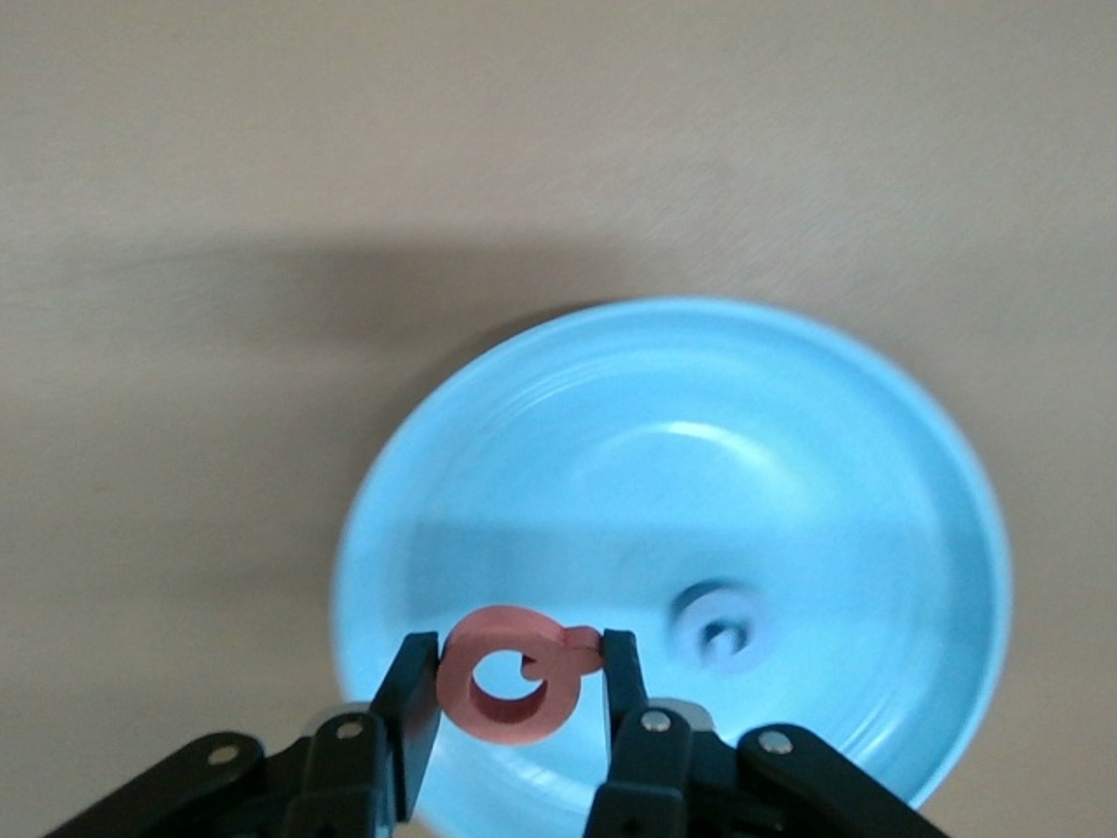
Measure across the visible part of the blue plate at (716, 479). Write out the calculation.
Physical span ≈ 18.4 cm
Edges: (373, 468), (1009, 587)
Span in pixels = √((1009 - 373)² + (587 - 468)²) = 647 px
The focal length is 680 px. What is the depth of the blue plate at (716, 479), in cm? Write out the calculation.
Distance = focal length · physical span / span in pixels = 680 · 18.4 / 647 = 19.3 cm
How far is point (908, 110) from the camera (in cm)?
19.0
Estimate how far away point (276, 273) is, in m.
0.203
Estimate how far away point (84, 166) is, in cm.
19.8
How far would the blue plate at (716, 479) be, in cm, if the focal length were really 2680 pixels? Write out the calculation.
Distance = focal length · physical span / span in pixels = 2680 · 18.4 / 647 = 76.2 cm
